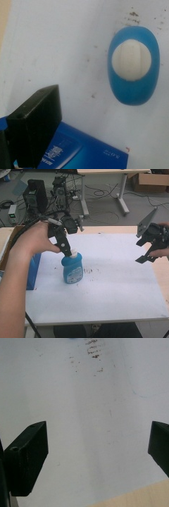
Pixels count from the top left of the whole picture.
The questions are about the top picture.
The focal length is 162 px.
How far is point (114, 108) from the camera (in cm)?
33.7
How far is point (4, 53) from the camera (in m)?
0.373
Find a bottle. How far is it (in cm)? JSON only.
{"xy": [133, 65], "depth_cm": 12.8}
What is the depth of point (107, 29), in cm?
31.7
